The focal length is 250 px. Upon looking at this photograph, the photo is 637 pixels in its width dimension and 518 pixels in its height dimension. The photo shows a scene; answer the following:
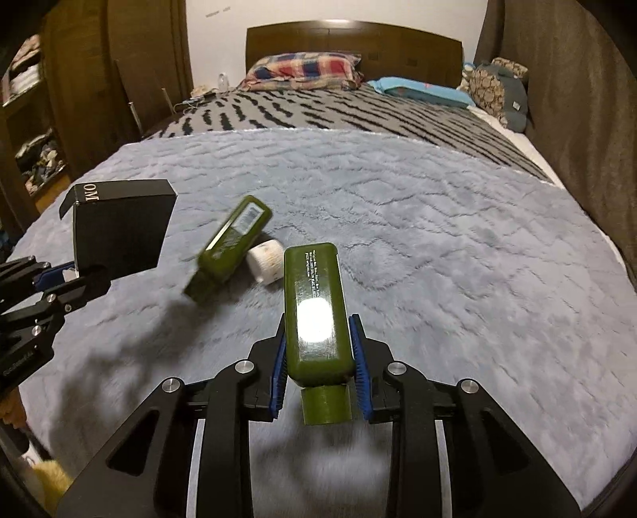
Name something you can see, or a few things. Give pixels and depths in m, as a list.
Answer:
- green plastic bottle [317,311]: 0.096 m
- grey plush blanket [438,239]: 0.247 m
- small white roll [266,260]: 0.195 m

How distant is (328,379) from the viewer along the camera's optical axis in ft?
0.276

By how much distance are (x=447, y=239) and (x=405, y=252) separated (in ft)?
0.206

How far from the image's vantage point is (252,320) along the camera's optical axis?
187 millimetres

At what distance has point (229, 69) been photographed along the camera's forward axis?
4.335 ft

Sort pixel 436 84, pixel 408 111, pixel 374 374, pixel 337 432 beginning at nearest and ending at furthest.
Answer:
1. pixel 374 374
2. pixel 337 432
3. pixel 408 111
4. pixel 436 84

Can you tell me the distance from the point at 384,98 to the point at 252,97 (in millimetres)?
650

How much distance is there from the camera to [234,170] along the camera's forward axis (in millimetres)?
372

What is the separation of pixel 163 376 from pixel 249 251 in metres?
0.127

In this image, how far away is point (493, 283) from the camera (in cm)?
20.6

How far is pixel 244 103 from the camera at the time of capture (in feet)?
3.003

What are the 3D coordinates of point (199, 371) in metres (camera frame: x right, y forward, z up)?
(-0.088, 0.155, -0.082)

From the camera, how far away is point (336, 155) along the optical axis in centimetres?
39.2

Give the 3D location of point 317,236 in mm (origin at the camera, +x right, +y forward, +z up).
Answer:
(-1, 251, 26)

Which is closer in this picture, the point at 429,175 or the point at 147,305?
the point at 147,305

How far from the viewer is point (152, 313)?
0.622 feet

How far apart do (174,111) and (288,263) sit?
72.13 inches

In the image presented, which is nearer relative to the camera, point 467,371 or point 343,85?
point 467,371
